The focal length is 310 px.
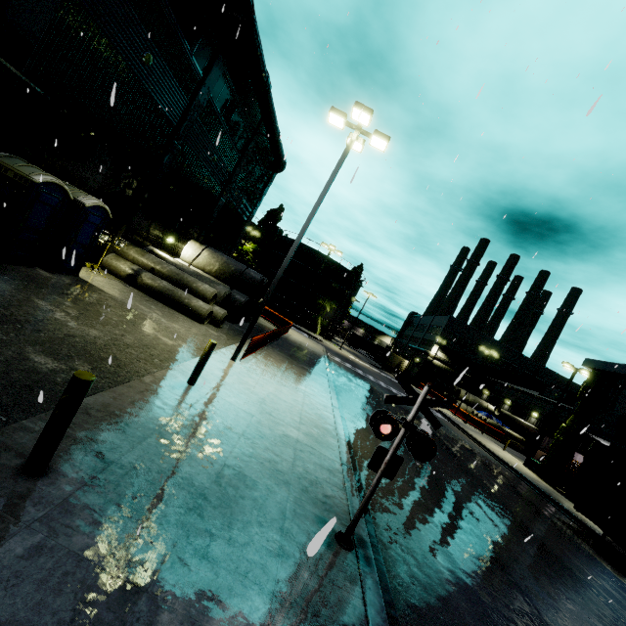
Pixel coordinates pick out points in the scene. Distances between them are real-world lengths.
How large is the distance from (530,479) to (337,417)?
19.2 m

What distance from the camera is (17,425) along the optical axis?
390 centimetres

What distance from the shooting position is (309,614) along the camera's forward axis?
353 cm

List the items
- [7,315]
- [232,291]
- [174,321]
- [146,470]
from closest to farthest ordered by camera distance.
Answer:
[146,470] < [7,315] < [174,321] < [232,291]

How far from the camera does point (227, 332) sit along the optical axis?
665 inches

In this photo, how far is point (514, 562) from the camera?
8.27 meters

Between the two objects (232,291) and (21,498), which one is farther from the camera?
(232,291)

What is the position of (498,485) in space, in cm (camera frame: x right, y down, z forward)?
(954, 889, 1611)

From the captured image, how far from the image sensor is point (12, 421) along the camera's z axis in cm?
412

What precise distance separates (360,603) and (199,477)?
2.74 metres

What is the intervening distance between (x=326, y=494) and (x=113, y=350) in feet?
19.6

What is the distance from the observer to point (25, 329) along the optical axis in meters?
6.49

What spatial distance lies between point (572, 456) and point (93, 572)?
32.2 meters

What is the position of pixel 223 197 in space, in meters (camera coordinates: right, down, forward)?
(-6.97, -9.03, 24.39)

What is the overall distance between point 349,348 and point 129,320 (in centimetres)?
6209

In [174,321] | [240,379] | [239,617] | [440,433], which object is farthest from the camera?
[440,433]

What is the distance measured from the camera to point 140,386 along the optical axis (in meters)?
6.36

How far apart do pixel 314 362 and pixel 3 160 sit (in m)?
17.4

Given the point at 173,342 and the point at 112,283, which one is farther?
the point at 112,283

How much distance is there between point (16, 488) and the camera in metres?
3.17

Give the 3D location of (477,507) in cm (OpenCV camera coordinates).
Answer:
(585, 689, 1111)

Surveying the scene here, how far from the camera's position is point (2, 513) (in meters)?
2.90

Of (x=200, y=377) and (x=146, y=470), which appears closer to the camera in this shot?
(x=146, y=470)
